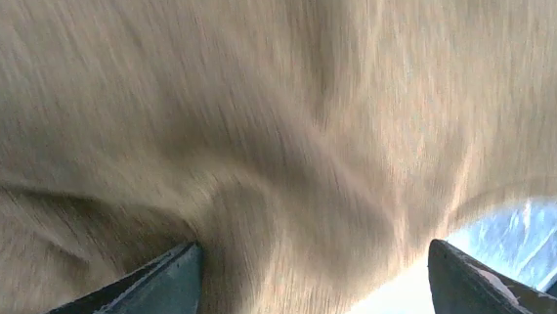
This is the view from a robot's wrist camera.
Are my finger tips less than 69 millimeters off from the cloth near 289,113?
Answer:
yes
